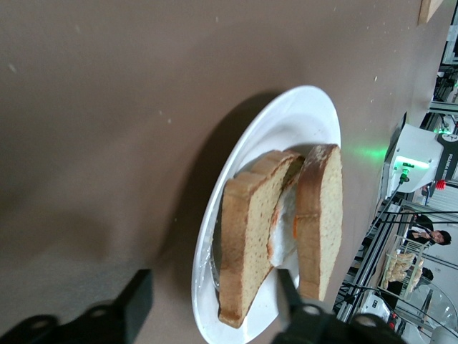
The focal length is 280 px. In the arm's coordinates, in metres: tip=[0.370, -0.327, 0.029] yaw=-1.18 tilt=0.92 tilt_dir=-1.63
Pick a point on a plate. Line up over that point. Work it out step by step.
Plate: at (303, 118)
Going straight down, the gripper lands at: (176, 255)
Gap right in the picture: about 0.127 m
Gap up in the picture: about 0.069 m
Picture right, in the arm's axes = (cos(yaw), sin(yaw)) = (cos(-1.18), sin(-1.18)) = (0.381, -0.925)
Picture up, in the arm's axes = (-sin(yaw), cos(yaw)) = (0.925, 0.381)
Move = gap right * picture right + gap up * picture up = 0.127 * (0.381, -0.925) + 0.069 * (0.925, 0.381) = (0.112, -0.091) m
Goal = tip + move = (0.370, -0.327) + (0.112, -0.091) = (0.482, -0.418) m
Length of the move = sqrt(0.112^2 + (-0.091)^2) = 0.144 m
Lined up before the move (within 0.02 m)? 0.144 >= 0.02, so no
